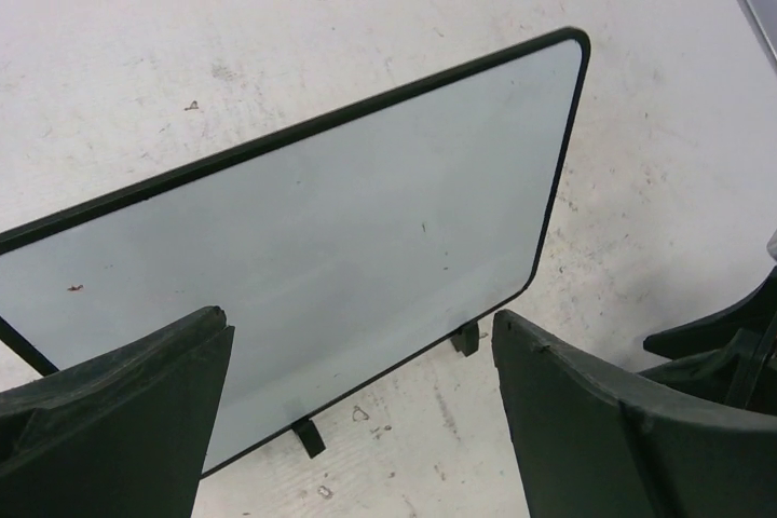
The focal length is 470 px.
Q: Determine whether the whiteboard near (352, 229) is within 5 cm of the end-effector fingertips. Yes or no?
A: no
